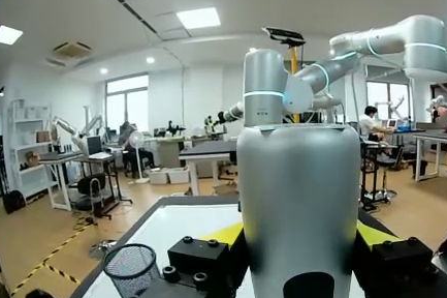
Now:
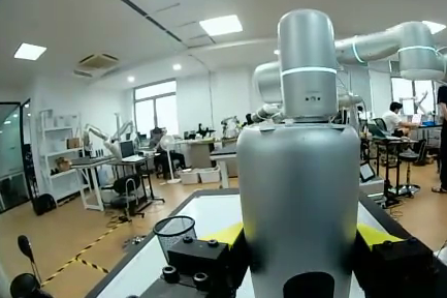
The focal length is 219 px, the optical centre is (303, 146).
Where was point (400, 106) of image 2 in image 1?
[374, 110]
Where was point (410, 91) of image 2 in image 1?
[385, 96]
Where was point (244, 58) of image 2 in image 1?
[219, 54]
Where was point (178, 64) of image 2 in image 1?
[151, 57]
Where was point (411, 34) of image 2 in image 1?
[423, 29]
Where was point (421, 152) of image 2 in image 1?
[398, 158]
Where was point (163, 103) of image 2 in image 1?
[134, 98]
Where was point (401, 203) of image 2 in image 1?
[377, 209]
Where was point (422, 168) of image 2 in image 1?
[397, 173]
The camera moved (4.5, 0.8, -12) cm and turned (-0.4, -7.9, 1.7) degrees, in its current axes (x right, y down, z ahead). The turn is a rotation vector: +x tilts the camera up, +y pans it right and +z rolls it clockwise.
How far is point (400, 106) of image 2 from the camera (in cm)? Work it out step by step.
Same point in image 1: (374, 110)
Lens distortion: too large to triangulate
Depth by eye ≈ 434.7 cm
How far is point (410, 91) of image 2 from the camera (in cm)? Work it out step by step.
Same point in image 1: (385, 96)
Lens distortion: too large to triangulate
Depth by eye ≈ 522.3 cm
